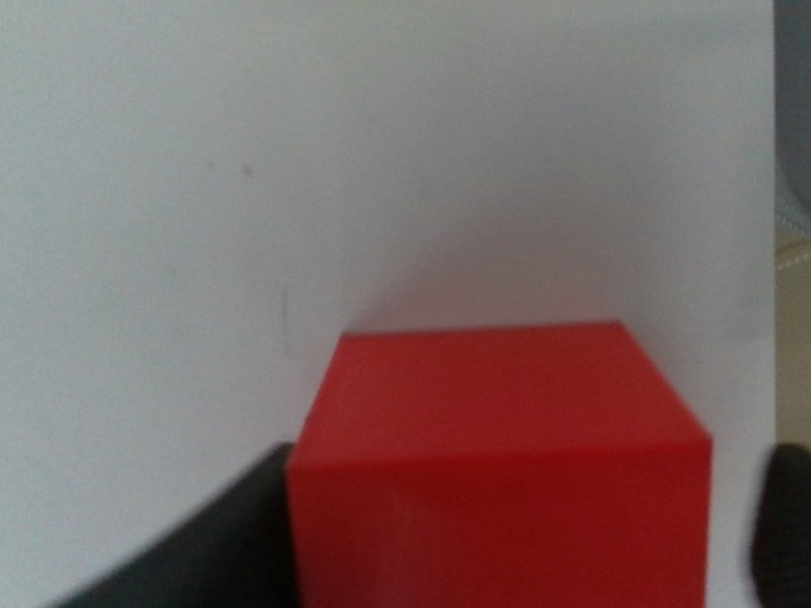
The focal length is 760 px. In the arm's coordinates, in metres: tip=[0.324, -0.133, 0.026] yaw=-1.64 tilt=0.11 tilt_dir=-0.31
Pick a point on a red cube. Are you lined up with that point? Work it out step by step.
Red cube: at (497, 465)
Going straight down, the gripper lands at: (536, 506)
Offset right in the picture ≈ -0.006 m
Offset up in the picture ≈ 0.017 m
Picture right, in the arm's axes = (cos(yaw), sin(yaw)) = (cos(-1.64), sin(-1.64)) = (-0.069, -0.998)
Picture up, in the arm's axes = (-sin(yaw), cos(yaw)) = (0.998, -0.069)
Move = offset right * picture right + offset up * picture up = -0.006 * (-0.069, -0.998) + 0.017 * (0.998, -0.069) = (0.017, 0.005) m
Target = tip + move = (0.324, -0.133) + (0.017, 0.005) = (0.341, -0.128) m
Length of the move = sqrt(0.017^2 + 0.005^2) = 0.018 m
Lined up (within 0.02 m)? 0.018 < 0.02, so yes
